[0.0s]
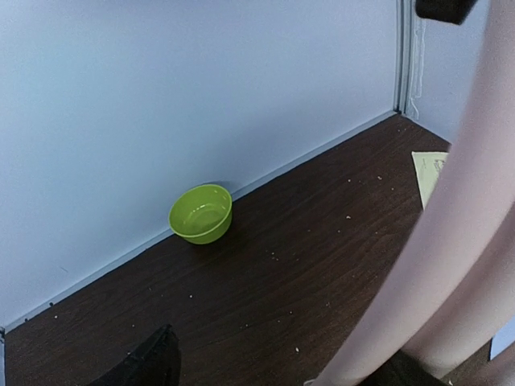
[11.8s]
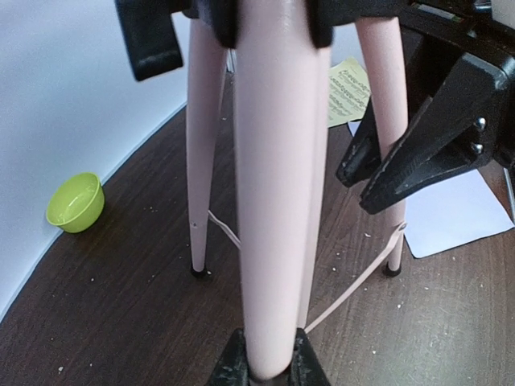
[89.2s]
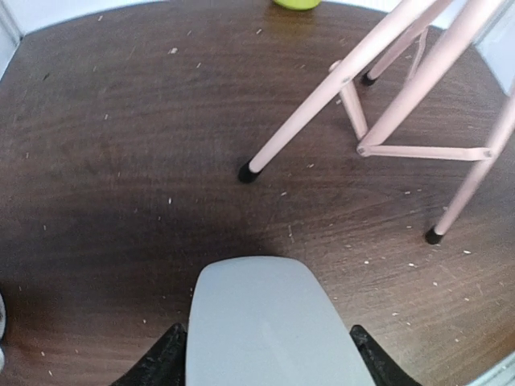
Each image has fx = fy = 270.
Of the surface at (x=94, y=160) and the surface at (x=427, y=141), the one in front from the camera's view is the surface at (x=94, y=160).
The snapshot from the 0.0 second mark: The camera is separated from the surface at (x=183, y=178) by 0.465 m.
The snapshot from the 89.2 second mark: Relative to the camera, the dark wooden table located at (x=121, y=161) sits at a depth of 0.281 m.
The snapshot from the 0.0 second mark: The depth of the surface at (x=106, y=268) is 0.456 m.
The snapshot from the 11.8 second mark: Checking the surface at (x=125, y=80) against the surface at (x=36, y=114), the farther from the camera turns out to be the surface at (x=125, y=80).
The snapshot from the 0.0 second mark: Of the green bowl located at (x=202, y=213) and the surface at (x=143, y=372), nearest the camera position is the surface at (x=143, y=372).
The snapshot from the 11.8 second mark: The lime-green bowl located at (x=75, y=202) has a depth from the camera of 0.399 m.
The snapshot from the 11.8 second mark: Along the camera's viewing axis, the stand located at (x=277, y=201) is 0.048 m out.
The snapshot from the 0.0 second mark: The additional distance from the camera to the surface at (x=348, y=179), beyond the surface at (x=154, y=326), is 0.127 m.
